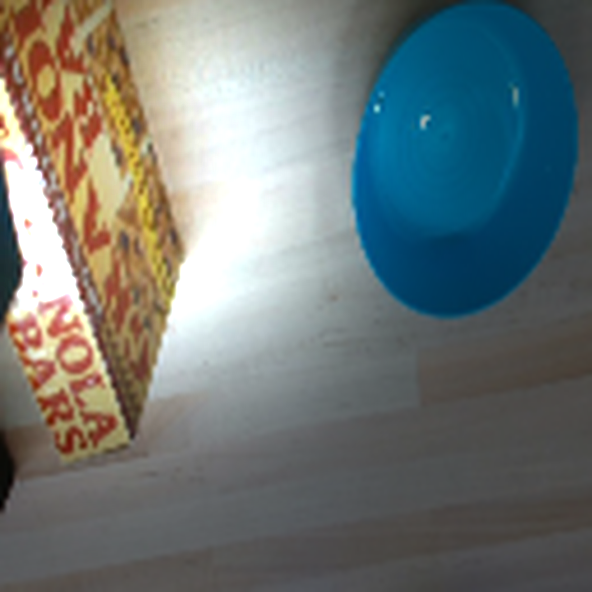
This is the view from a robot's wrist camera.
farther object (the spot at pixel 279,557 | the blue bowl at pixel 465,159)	the spot at pixel 279,557
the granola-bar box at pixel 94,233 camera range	22.1 cm
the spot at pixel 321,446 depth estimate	37.6 cm
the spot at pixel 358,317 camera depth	34.4 cm
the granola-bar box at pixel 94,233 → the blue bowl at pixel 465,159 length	19.9 cm
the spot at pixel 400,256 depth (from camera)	31.3 cm
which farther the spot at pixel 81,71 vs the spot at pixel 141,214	the spot at pixel 141,214
